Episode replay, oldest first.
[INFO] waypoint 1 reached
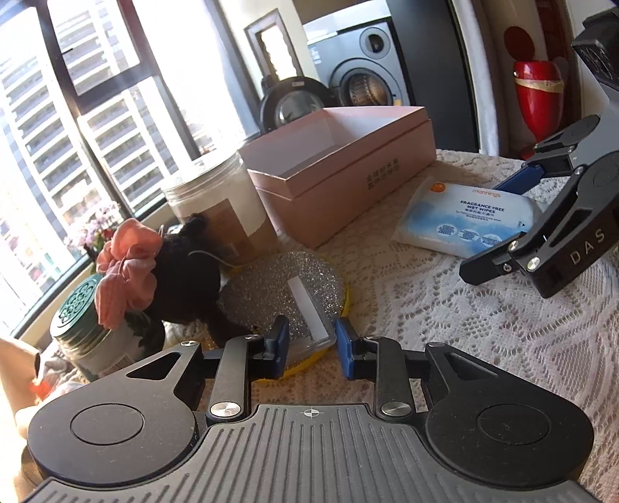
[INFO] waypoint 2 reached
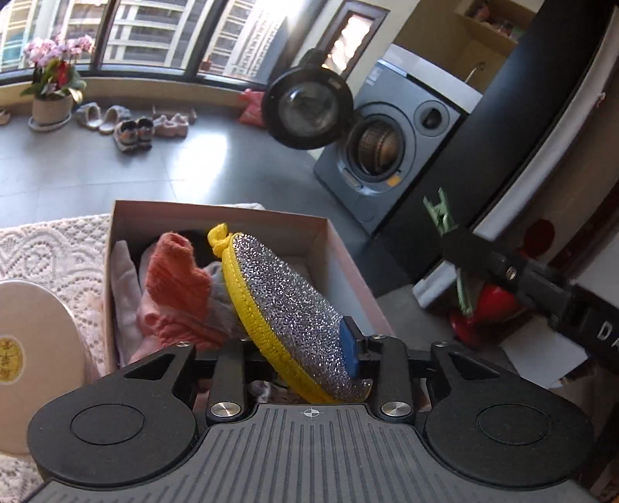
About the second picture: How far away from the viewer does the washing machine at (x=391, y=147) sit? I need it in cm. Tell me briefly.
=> Roughly 137.7 cm from the viewpoint.
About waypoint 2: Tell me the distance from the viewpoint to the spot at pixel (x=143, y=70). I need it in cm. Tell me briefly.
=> Maybe 127.5 cm.
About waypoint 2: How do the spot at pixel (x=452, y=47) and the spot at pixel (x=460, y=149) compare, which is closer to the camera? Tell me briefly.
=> Should be the spot at pixel (x=460, y=149).
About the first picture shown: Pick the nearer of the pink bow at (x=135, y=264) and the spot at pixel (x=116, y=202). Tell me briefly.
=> The pink bow at (x=135, y=264) is in front.
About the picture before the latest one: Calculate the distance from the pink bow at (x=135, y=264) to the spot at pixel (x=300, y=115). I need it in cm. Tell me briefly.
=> ~163.2 cm
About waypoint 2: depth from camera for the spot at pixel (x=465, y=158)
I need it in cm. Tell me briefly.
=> About 103.3 cm from the camera.
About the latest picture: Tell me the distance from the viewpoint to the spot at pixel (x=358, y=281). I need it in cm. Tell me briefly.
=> It's roughly 27.4 cm from the lens.
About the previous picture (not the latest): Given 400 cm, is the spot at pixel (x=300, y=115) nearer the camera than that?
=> yes
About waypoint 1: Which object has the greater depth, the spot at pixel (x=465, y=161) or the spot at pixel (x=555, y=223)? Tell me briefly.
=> That's the spot at pixel (x=465, y=161).
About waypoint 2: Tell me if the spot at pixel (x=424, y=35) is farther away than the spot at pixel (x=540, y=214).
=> yes
